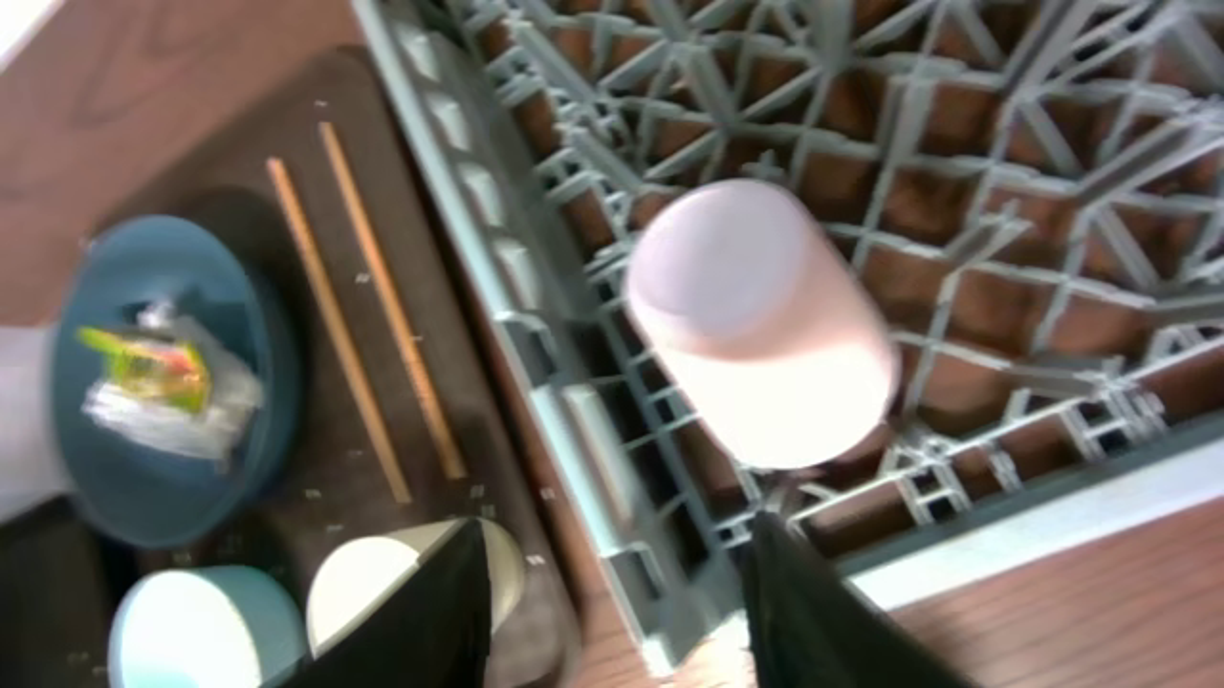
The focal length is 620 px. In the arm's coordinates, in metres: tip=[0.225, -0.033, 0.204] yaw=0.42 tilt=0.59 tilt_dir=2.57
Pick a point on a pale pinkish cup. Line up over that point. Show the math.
Pale pinkish cup: pixel (758, 322)
Where the gripper would land: (760, 437)
Gap right in the image ≈ 0.014 m
Gap up in the image ≈ 0.044 m
Image right, in the arm's axes = (cos(yaw), sin(yaw)) = (cos(0.42), sin(0.42)) = (0.913, 0.408)
Image up, in the arm's axes = (-sin(yaw), cos(yaw)) = (-0.408, 0.913)
Move = gap right × image right + gap up × image up = 0.014 × (0.913, 0.408) + 0.044 × (-0.408, 0.913) = (-0.005, 0.046) m
Target = tip + move = (0.225, -0.033) + (-0.005, 0.046) = (0.220, 0.013) m
Distance to move = √((-0.005)² + 0.046²) = 0.046 m
Lined up before moving (within 0.02 m)? 0.046 ≥ 0.02, so no
